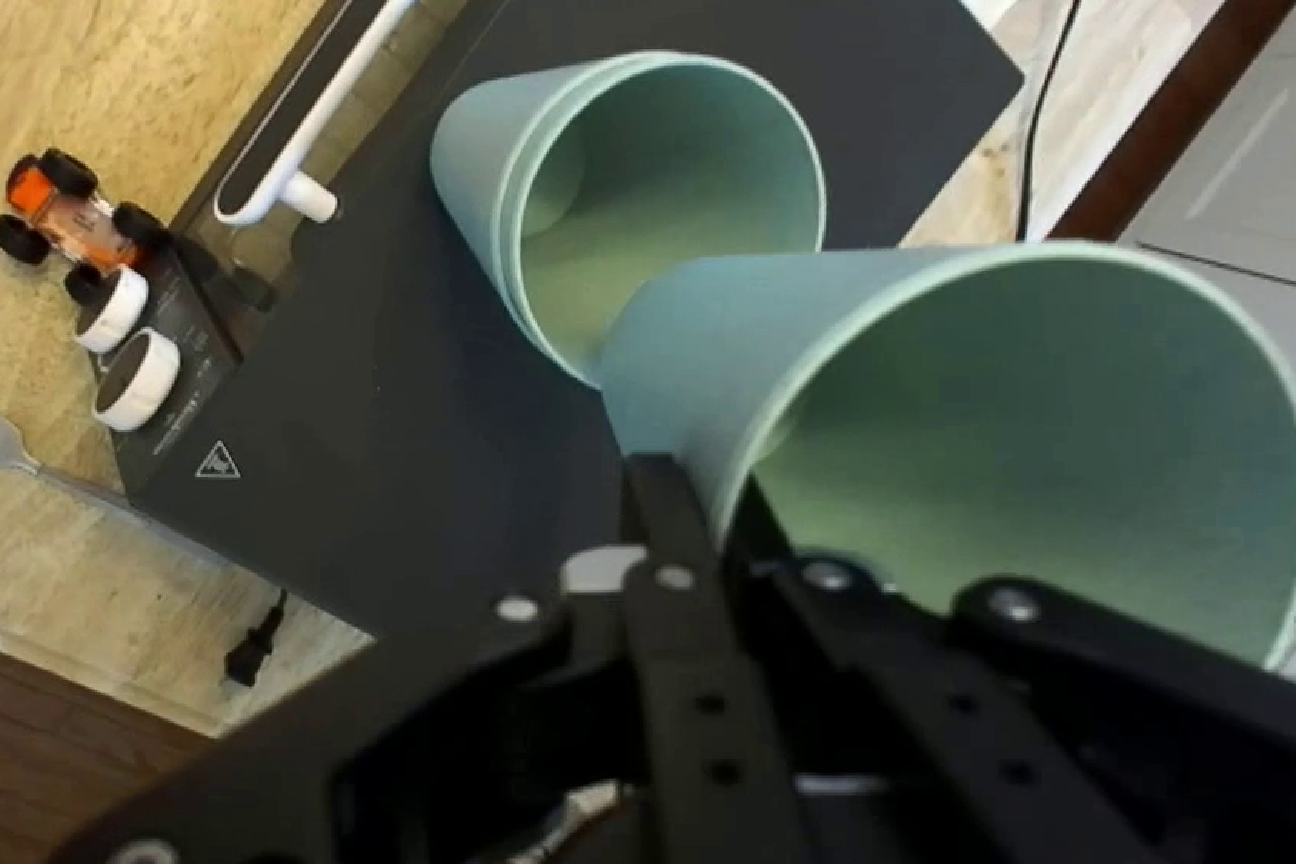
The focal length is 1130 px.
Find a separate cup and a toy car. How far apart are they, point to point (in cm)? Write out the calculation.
Separate cup: at (1001, 411), depth ≈ 19.2 cm
Toy car: at (65, 219), depth ≈ 54.3 cm
Offset in the image plane ≈ 30.4 cm
Depth offset = 54.3 - 19.2 = 35.1 cm
Total distance = √(offset in the image plane² + depth offset²) = √(30.4² + 35.1²) = 46.4 cm
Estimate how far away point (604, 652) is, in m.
0.12
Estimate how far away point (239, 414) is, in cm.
42.3
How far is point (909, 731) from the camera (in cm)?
9.4
